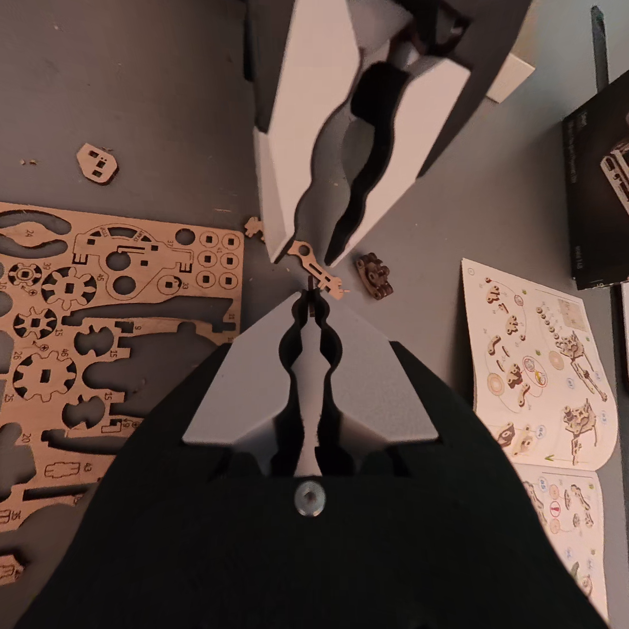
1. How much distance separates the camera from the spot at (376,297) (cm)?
approx. 18.0 cm
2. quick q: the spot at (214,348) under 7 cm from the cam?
no
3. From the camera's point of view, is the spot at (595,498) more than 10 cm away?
yes
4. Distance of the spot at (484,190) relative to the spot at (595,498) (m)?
approx. 0.267 m
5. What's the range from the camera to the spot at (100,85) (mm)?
approx. 155 mm
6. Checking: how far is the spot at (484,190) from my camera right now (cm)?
approx. 23.7 cm
